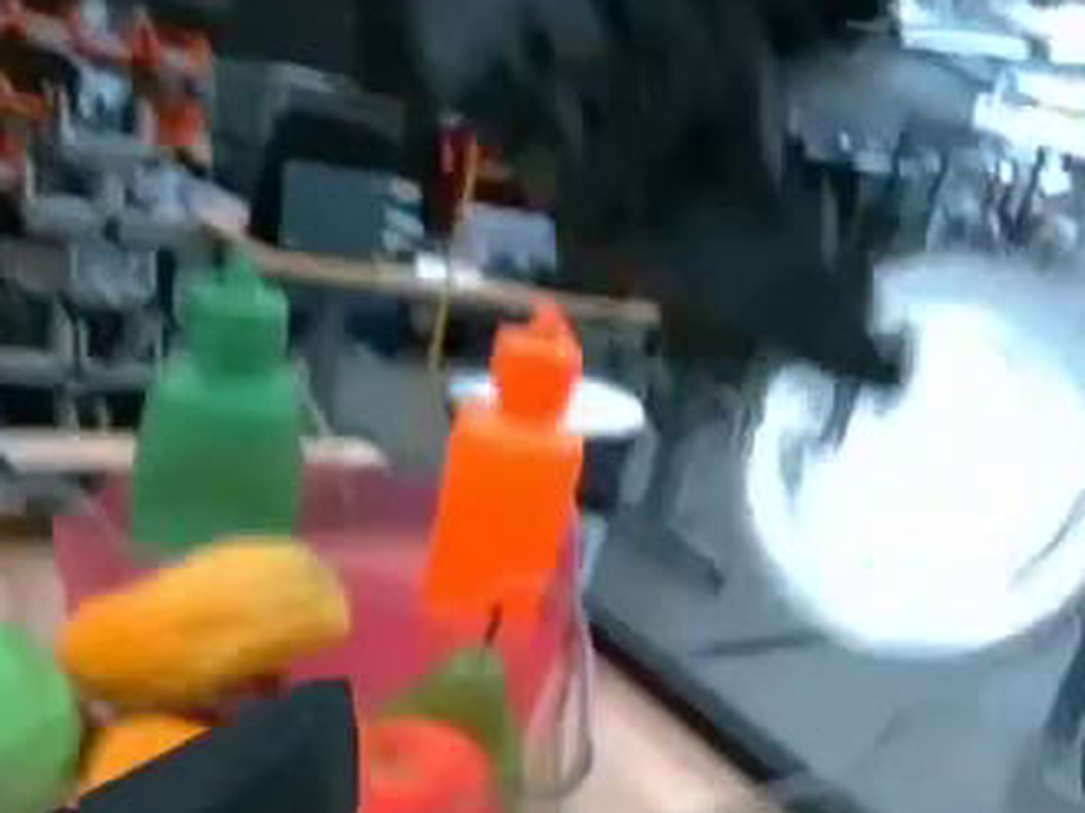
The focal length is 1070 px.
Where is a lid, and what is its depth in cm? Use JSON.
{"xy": [236, 315], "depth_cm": 52.4}
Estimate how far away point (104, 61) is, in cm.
201.9
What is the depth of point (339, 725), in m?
0.098
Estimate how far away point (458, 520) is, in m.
0.587
